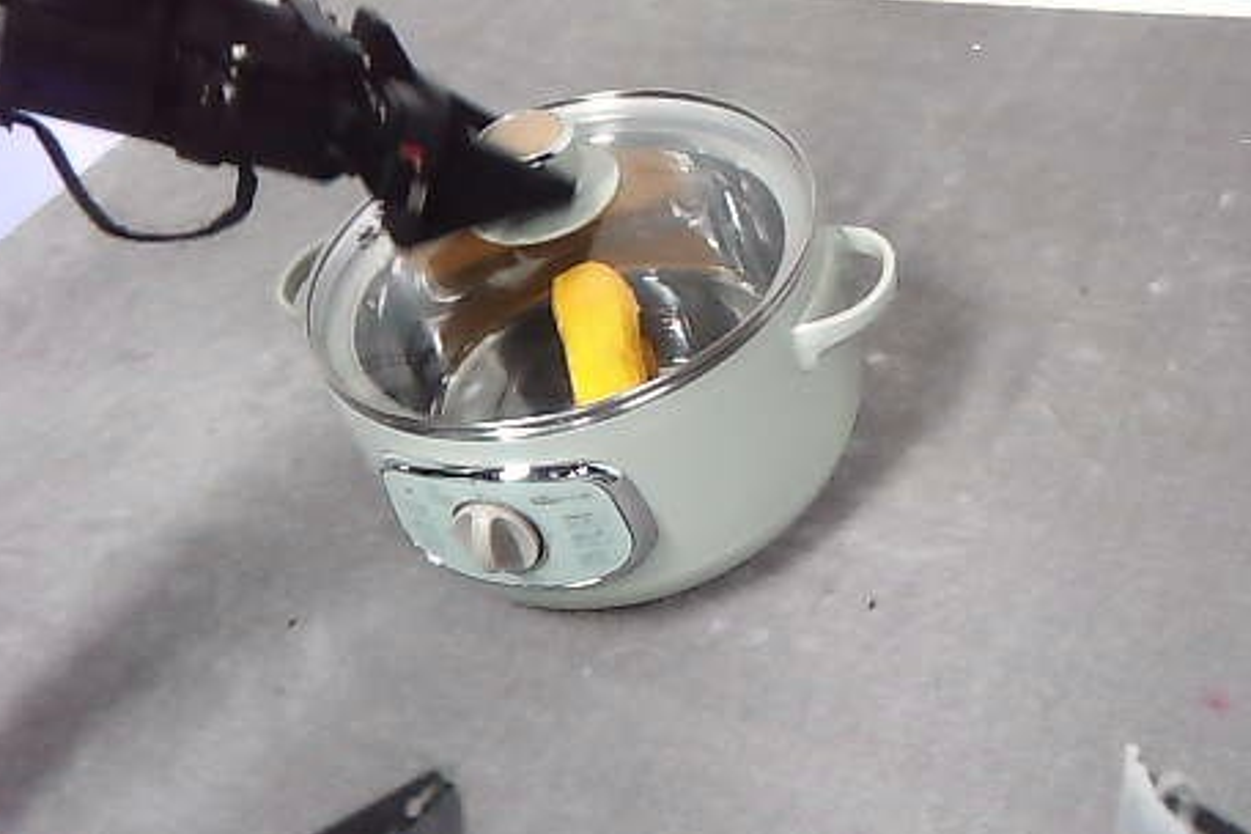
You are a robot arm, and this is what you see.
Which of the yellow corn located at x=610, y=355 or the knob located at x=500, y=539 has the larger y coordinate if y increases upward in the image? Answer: The yellow corn
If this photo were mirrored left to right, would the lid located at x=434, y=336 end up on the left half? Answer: No
